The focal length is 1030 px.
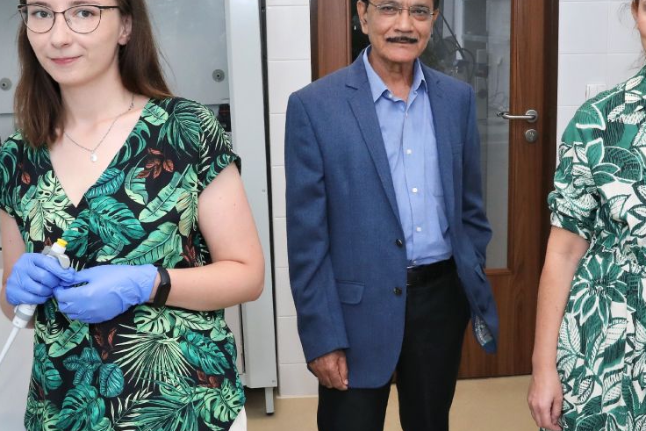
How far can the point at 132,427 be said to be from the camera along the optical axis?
61.6 inches

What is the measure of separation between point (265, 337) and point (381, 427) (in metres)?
1.52

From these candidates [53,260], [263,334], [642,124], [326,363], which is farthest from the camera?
[263,334]

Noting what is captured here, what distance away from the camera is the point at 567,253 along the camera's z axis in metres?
2.00

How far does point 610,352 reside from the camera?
1.92 metres

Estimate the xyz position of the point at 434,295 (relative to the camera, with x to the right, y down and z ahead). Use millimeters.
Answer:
(254, 182, 2316)

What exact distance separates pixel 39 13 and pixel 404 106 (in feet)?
2.99

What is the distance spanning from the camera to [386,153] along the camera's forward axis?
223 cm

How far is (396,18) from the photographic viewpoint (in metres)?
2.17

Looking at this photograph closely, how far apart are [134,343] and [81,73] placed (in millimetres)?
419

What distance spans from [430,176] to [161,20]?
1.91 m

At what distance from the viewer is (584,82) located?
3993mm

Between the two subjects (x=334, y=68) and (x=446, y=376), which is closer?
(x=446, y=376)

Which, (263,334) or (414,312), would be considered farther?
(263,334)

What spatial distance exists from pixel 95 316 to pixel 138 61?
436 millimetres

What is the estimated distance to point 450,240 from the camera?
7.61 ft

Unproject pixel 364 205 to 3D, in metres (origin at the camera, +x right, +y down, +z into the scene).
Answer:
(0.09, -0.02, 2.21)

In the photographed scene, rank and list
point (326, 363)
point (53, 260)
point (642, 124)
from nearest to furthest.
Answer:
point (53, 260)
point (642, 124)
point (326, 363)

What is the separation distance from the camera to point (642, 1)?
6.25ft

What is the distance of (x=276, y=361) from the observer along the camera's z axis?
3912mm

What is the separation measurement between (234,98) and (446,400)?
157 cm

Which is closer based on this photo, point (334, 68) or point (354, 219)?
point (354, 219)

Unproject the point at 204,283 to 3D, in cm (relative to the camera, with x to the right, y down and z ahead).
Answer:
(-18, 11, 160)
